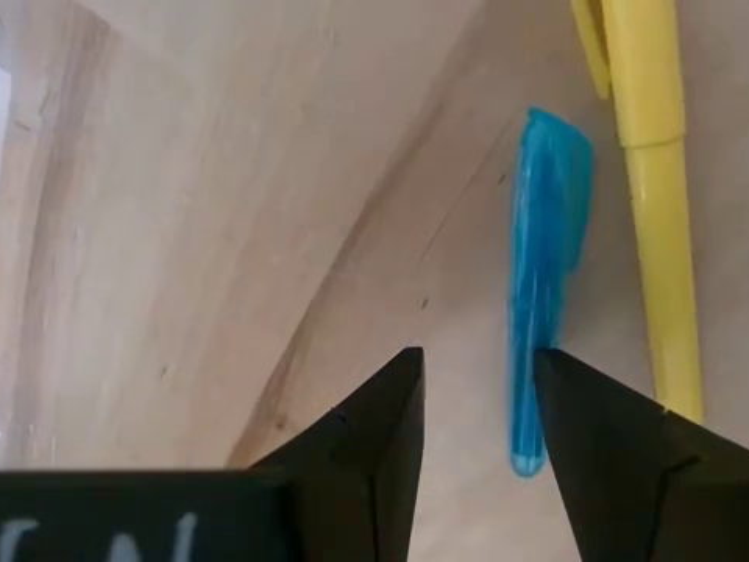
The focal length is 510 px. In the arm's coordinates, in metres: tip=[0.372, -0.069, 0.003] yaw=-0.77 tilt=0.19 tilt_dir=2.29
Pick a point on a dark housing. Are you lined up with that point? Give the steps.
Dark housing: at (94, 523)
Going straight down, the gripper lands at: (494, 336)
Gap right in the image: about -0.021 m
Gap up in the image: about 0.026 m (measured parallel to the ground, though from here the point appears below the landing spot)
Image right, in the arm's axes = (cos(yaw), sin(yaw)) = (cos(-0.77), sin(-0.77)) = (0.718, -0.696)
Image up, in the arm's axes = (-sin(yaw), cos(yaw)) = (0.696, 0.718)
Move = gap right * image right + gap up * image up = -0.021 * (0.718, -0.696) + 0.026 * (0.696, 0.718) = (0.003, 0.033) m
New position = tip + move = (0.372, -0.069) + (0.003, 0.033) = (0.375, -0.036) m
Length of the move = sqrt(0.003^2 + 0.033^2) = 0.033 m
Lined up (within 0.02 m)? 0.033 >= 0.02, so no
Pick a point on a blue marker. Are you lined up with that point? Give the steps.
Blue marker: at (543, 281)
Going straight down, the gripper lands at: (494, 336)
Gap right in the image: about 0.011 m
Gap up in the image: about 0.018 m
Image right, in the arm's axes = (cos(yaw), sin(yaw)) = (cos(-0.77), sin(-0.77)) = (0.718, -0.696)
Image up, in the arm's axes = (-sin(yaw), cos(yaw)) = (0.696, 0.718)
Move = gap right * image right + gap up * image up = 0.011 * (0.718, -0.696) + 0.018 * (0.696, 0.718) = (0.020, 0.005) m
New position = tip + move = (0.372, -0.069) + (0.020, 0.005) = (0.392, -0.064) m
Length of the move = sqrt(0.020^2 + 0.005^2) = 0.021 m
Lined up (within 0.02 m)? 0.021 >= 0.02, so no
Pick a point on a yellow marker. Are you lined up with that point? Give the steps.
Yellow marker: at (657, 205)
Going straight down, the gripper lands at: (494, 336)
Gap right in the image: about 0.032 m
Gap up in the image: about 0.036 m
Image right, in the arm's axes = (cos(yaw), sin(yaw)) = (cos(-0.77), sin(-0.77)) = (0.718, -0.696)
Image up, in the arm's axes = (-sin(yaw), cos(yaw)) = (0.696, 0.718)
Move = gap right * image right + gap up * image up = 0.032 * (0.718, -0.696) + 0.036 * (0.696, 0.718) = (0.048, 0.004) m
New position = tip + move = (0.372, -0.069) + (0.048, 0.004) = (0.420, -0.065) m
Length of the move = sqrt(0.048^2 + 0.004^2) = 0.048 m
Lined up (within 0.02 m)? 0.048 >= 0.02, so no
